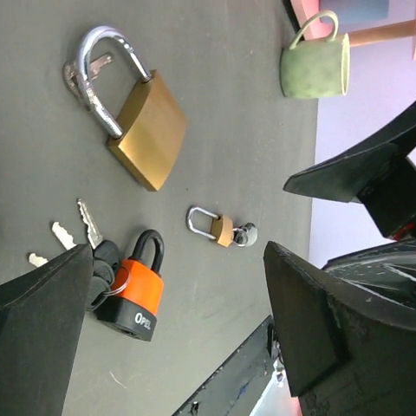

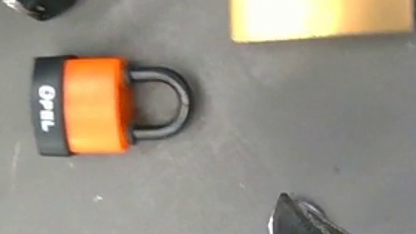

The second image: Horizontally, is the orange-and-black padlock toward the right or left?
Left.

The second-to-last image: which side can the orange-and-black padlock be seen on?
Left.

